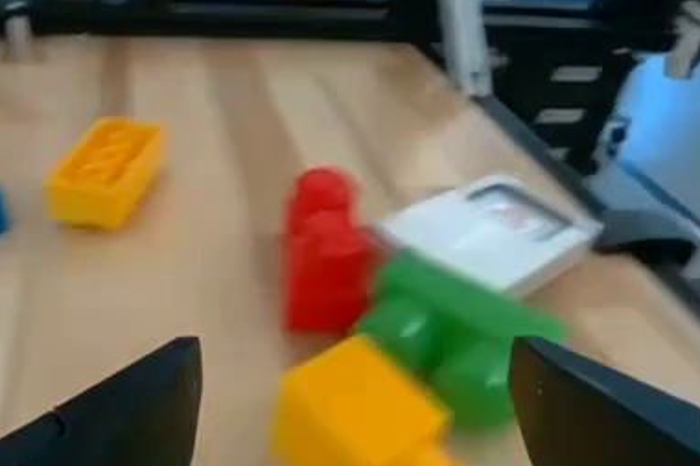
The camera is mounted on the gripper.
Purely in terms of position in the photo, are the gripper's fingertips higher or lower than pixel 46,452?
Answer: Higher.
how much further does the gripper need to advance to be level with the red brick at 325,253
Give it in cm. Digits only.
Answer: 10.2
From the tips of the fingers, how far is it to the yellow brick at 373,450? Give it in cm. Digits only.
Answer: 5.3
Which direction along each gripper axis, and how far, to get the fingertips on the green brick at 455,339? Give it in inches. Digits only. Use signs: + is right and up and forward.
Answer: +1.5, -1.5, +3.2
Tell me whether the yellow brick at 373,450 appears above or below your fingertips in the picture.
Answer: Below.
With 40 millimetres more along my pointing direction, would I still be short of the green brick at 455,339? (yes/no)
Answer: Yes.
